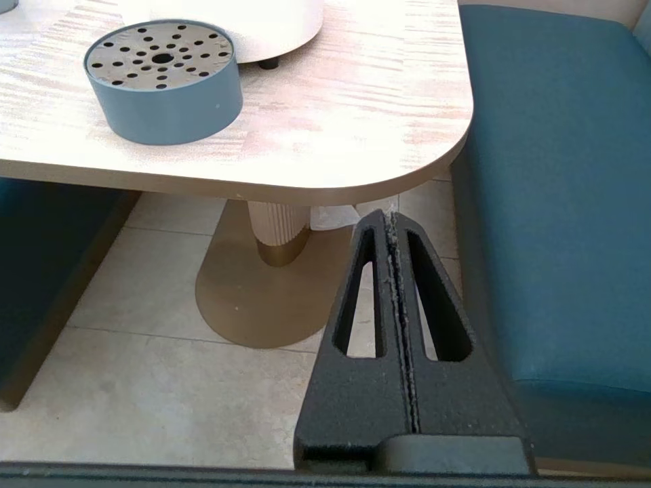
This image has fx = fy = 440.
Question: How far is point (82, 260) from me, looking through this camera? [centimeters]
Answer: The camera is 107.6 centimeters from point (82, 260).

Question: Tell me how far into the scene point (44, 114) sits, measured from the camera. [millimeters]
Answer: It's about 402 millimeters away.

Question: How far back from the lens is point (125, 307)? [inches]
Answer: It's about 43.2 inches away.

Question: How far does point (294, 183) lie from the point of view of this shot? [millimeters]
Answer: Estimated at 337 millimeters.

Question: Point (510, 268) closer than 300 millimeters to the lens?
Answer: No.

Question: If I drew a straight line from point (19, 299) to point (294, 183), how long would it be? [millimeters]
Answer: I get 811 millimeters.

